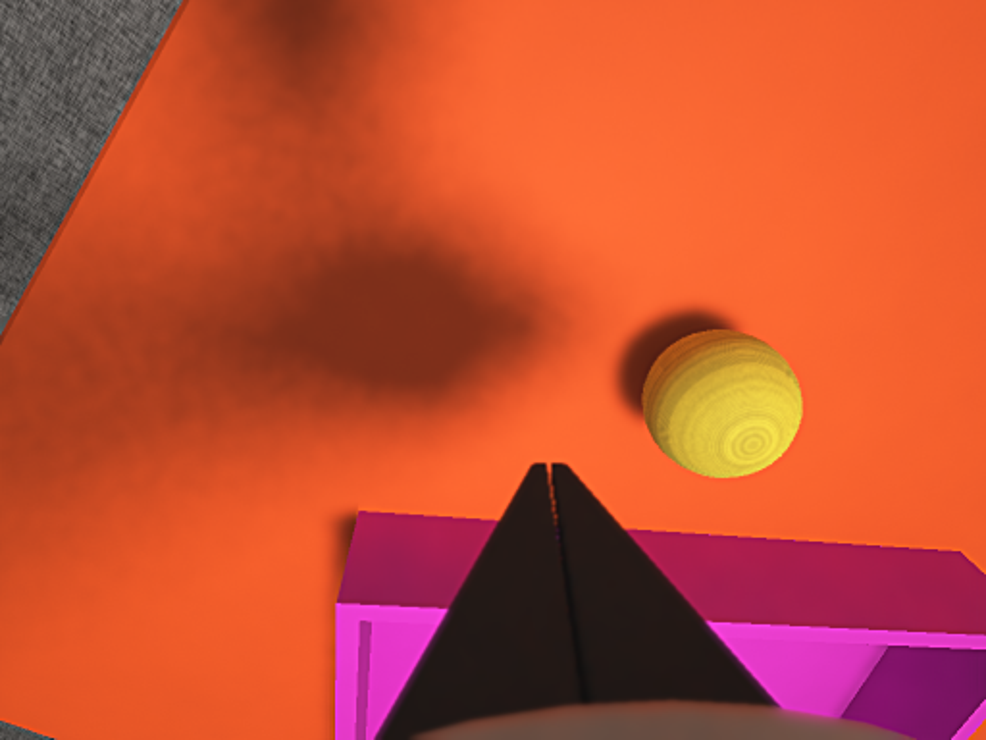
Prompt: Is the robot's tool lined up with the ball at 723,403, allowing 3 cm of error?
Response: No.

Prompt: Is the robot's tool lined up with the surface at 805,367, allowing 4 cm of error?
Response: No.

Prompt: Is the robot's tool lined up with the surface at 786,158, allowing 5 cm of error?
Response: No.

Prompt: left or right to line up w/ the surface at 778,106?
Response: right

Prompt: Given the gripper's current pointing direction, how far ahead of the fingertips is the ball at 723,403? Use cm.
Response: 3.7

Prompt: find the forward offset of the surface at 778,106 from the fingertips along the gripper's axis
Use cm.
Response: 7.8

